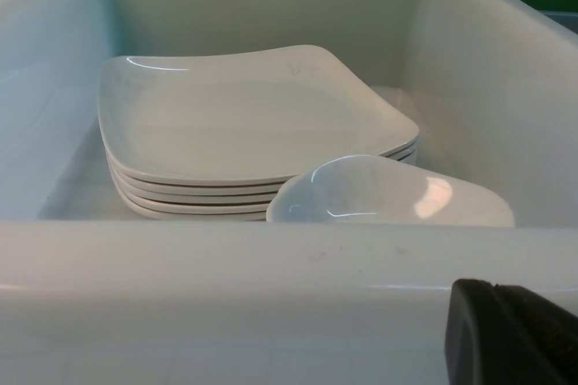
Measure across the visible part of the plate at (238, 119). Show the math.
Real size ~ 23.6 cm
Edges: (100, 126), (393, 108)
Size in the image = sqrt((393 - 100)**2 + (126 - 108)**2) = 294 px
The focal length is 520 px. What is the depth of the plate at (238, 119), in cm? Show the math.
Depth = focal length * real size / size in the image = 520 * 23.6 / 294 = 41.7 cm
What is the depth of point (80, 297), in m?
0.125
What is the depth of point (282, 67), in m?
0.537
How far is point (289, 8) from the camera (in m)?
0.574
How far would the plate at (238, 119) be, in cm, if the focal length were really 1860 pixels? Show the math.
Depth = focal length * real size / size in the image = 1860 * 23.6 / 294 = 149.3 cm
